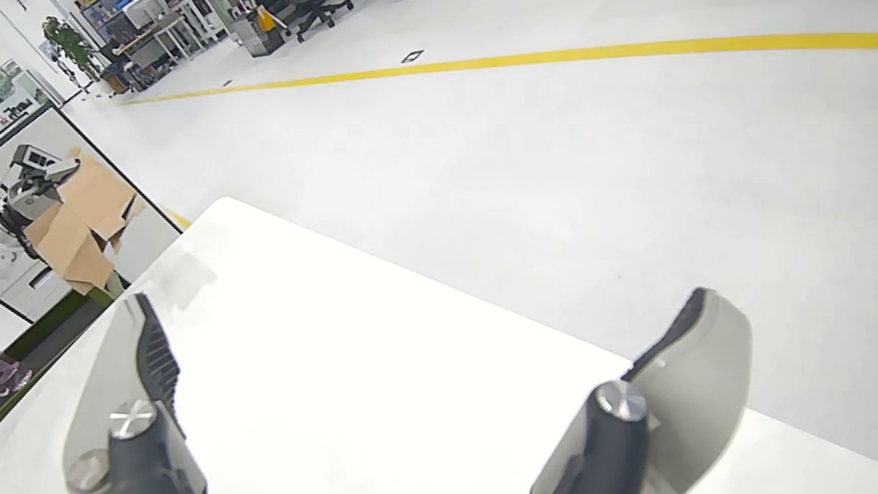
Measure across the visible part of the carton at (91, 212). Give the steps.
Actual span ~ 17.3 cm
Opposite edges: (58, 273), (113, 173)
Span in the image = sqrt((113 - 58)**2 + (273 - 173)**2) = 114 px
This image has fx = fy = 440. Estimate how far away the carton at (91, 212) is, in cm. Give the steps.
Depth = focal length * actual span / span in the image = 440 * 17.3 / 114 = 66.8 cm
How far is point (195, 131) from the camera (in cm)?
316.3
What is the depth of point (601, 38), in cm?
187.1
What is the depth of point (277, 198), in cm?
213.0
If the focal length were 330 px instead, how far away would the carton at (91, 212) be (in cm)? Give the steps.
Depth = focal length * actual span / span in the image = 330 * 17.3 / 114 = 50.1 cm
